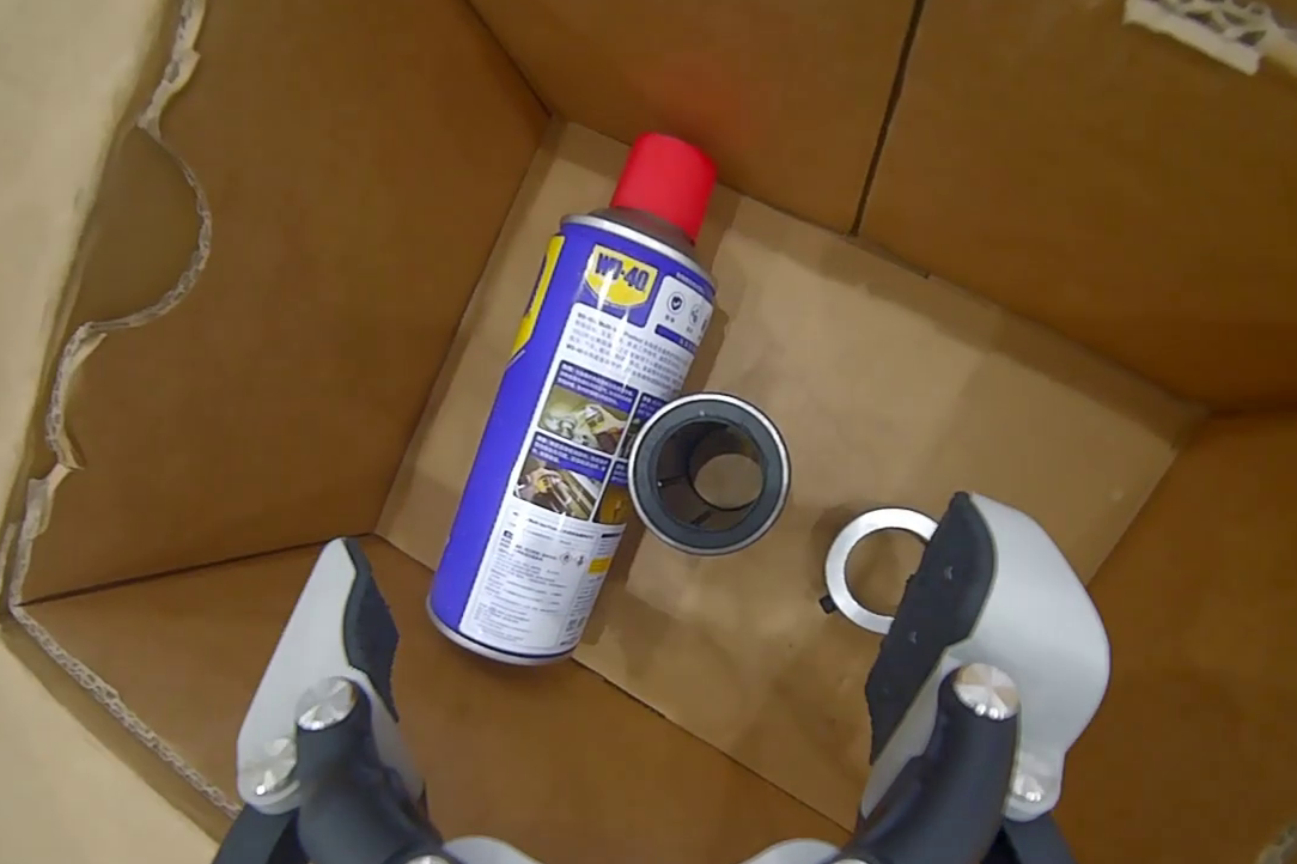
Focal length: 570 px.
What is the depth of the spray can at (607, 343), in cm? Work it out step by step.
Actual span ≈ 19.5 cm
Edge pixels: (496, 660), (680, 138)
Span in pixels = √((680 - 496)² + (660 - 138)²) = 553 px
Distance from the camera = focal length × actual span / span in pixels = 570 × 19.5 / 553 = 20.1 cm
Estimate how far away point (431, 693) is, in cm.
20.4
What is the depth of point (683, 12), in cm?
14.1
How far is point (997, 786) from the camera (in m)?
0.07
